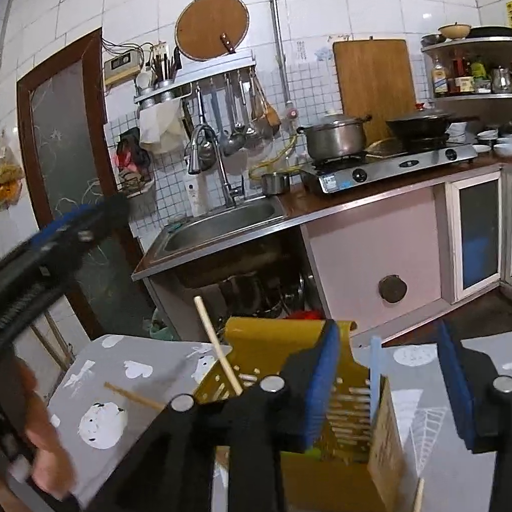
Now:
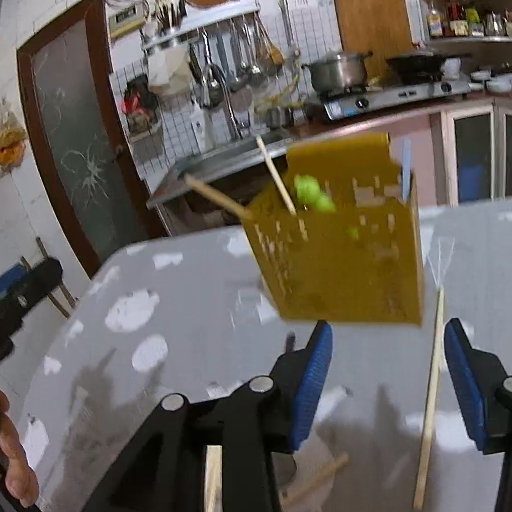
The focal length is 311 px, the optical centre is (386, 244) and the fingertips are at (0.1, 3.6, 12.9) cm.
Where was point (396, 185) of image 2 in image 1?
[363, 389]
